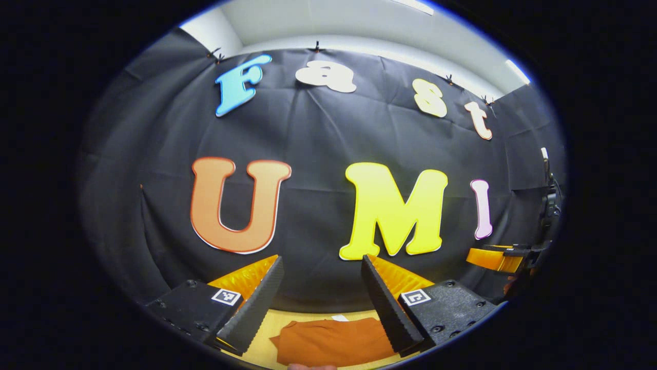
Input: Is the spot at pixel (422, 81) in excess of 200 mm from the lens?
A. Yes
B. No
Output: A
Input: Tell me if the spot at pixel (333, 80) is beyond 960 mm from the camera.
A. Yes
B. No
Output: B
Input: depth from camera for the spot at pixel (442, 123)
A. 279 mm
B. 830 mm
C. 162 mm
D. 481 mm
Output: D
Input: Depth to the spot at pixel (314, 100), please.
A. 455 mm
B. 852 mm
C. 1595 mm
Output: A
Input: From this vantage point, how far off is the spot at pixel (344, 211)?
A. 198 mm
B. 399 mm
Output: B
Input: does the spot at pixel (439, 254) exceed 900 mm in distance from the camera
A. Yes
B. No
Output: B
